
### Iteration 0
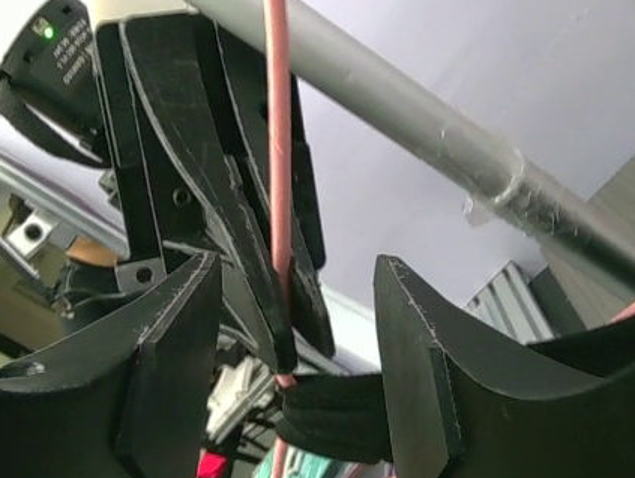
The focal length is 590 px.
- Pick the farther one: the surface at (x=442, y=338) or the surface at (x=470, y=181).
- The surface at (x=470, y=181)

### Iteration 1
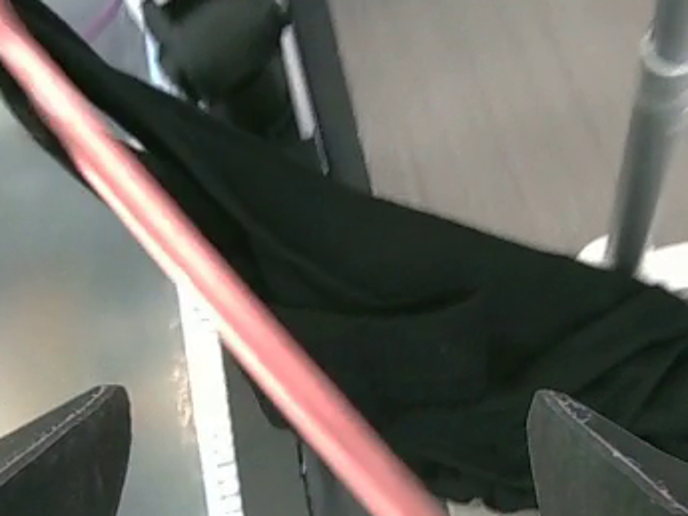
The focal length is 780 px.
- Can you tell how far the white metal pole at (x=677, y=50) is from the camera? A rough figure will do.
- 28 centimetres
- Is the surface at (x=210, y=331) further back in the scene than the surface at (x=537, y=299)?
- Yes
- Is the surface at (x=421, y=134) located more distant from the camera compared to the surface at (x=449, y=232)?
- Yes
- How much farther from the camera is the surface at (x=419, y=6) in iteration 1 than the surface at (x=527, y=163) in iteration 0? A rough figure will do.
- 47 centimetres
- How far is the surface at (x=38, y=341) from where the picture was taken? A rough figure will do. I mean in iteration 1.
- 60 centimetres
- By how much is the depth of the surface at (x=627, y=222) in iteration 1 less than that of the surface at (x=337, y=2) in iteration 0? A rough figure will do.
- 27 centimetres
